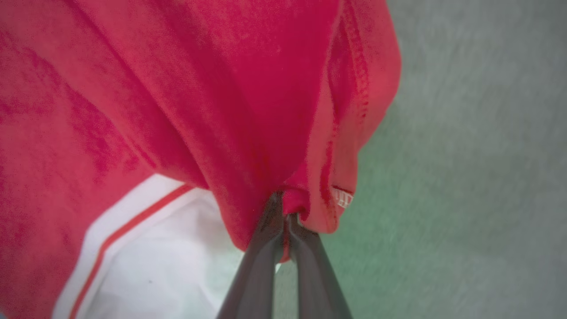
does the camera sit more than 20 cm from pixel (512, 169)
[A] Yes
[B] No
B

For the log: distance between pixel (392, 132) and pixel (510, 18)?
[A] 8.6 cm
[B] 18.1 cm
A

Please compute the straight-line distance between pixel (368, 244) and pixel (401, 291).
[A] 10.6 cm
[B] 3.6 cm
[C] 18.1 cm
[D] 6.1 cm
B

Determine whether pixel (392, 132) is positioned at a distance of less than 8 cm from the camera.
[A] Yes
[B] No
B

Pixel (375, 154) closer than 20 cm to the lens?
[A] No
[B] Yes
B

